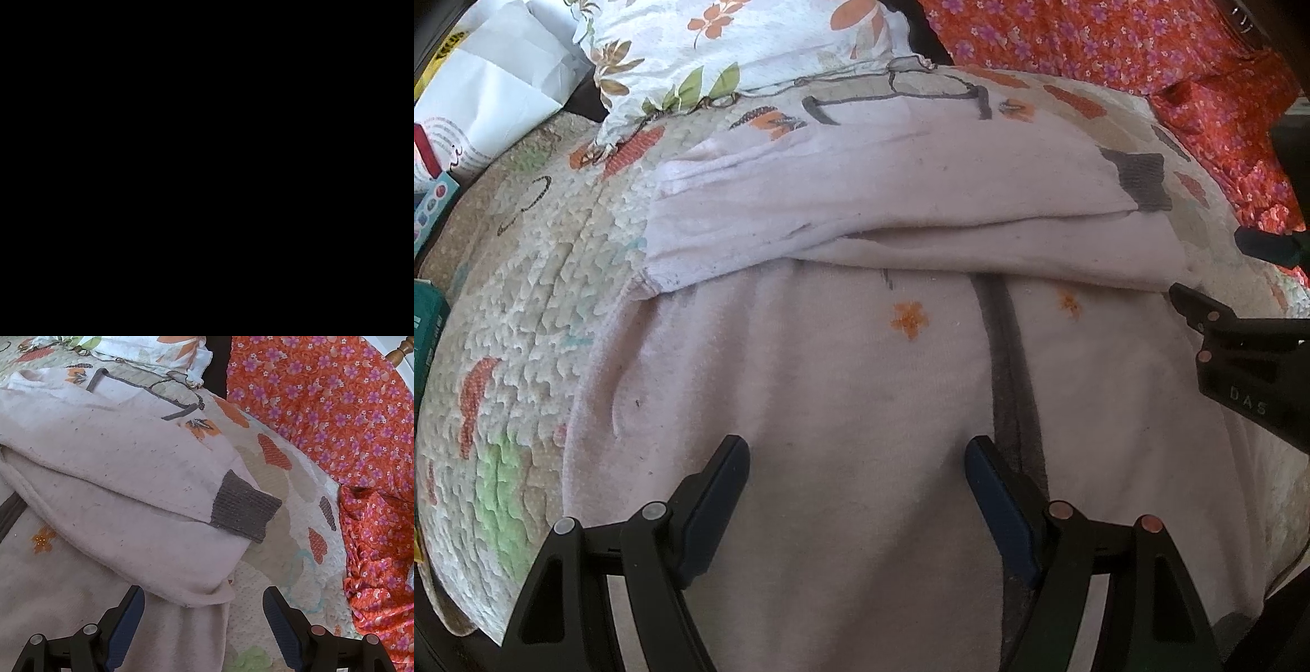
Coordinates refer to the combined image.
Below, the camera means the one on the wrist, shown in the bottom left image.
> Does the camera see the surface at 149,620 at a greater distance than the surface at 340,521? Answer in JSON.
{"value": false}
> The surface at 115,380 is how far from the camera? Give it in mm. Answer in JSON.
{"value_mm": 250}
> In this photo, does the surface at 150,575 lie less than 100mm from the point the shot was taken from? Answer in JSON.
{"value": false}
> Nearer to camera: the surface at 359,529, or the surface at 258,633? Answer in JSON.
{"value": "surface at 258,633"}
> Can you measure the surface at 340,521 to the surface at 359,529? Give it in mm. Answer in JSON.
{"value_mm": 53}
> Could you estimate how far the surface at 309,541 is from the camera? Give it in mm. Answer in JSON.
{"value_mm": 284}
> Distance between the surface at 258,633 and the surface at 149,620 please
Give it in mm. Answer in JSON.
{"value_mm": 111}
